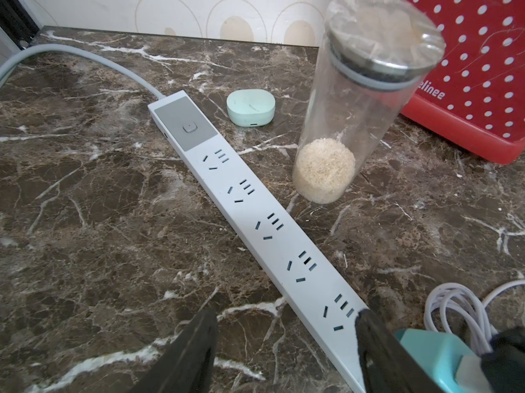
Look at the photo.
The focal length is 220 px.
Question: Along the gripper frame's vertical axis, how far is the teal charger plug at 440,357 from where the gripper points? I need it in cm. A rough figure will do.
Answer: 4 centimetres down

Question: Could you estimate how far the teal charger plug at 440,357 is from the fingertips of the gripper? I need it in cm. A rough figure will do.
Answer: 10 centimetres

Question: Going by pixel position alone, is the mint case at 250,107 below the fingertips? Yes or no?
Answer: No

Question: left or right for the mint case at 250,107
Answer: Left

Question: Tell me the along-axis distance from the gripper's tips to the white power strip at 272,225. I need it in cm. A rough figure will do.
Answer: 10 centimetres

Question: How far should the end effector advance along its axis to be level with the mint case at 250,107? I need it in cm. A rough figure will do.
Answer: 22 centimetres

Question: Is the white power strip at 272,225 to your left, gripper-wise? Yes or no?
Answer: Yes

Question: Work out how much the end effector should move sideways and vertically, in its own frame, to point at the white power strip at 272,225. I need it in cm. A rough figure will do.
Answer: 1 centimetre left; 2 centimetres down

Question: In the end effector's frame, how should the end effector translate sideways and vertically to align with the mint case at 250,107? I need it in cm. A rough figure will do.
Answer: 4 centimetres left, 6 centimetres up

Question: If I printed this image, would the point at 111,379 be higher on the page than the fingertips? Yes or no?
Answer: No

